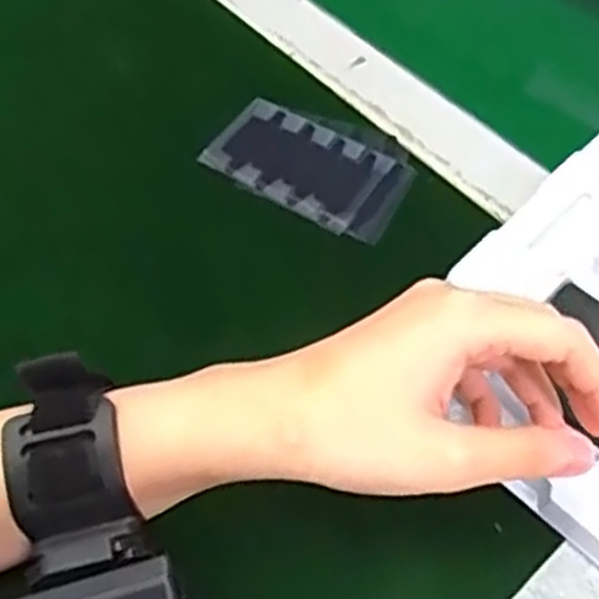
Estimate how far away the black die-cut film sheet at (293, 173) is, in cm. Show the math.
Edge pixels: (229, 123), (399, 207)
Real size ≈ 9.5 cm
Size in the image = √((399 - 229)² + (207 - 123)²) = 190 px
Focal length ≈ 880 px
Depth = focal length × real size / size in the image = 880 × 9.5 / 190 = 44.0 cm
